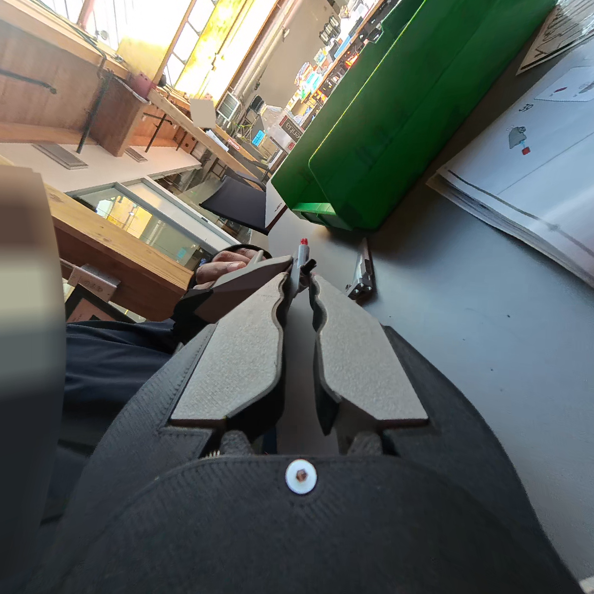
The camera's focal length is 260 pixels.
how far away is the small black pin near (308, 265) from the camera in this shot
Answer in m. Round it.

0.15

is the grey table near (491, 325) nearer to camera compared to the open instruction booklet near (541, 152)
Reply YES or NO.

YES

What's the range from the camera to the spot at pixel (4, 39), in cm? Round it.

260

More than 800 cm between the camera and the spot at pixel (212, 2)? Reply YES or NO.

NO

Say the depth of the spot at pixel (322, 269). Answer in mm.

339

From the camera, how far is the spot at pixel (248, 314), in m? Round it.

0.10

